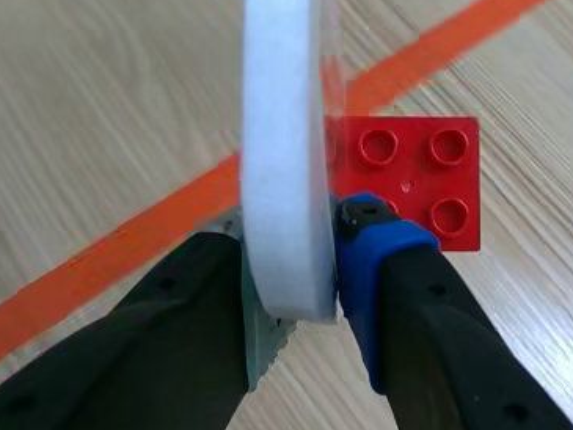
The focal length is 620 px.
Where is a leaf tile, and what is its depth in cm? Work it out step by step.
Pixel: (288, 182)
Edge pixels: (241, 121), (324, 119)
Apparent span = sqrt((324 - 241)^2 + (121 - 119)^2) = 83 px
True span: about 1.3 cm
Distance from the camera = focal length * true span / apparent span = 620 * 1.3 / 83 = 9.7 cm
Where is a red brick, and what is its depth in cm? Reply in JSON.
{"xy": [418, 182], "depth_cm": 15.1}
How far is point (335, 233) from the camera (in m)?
0.116
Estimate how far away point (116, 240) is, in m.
0.248
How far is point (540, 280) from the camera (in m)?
0.249
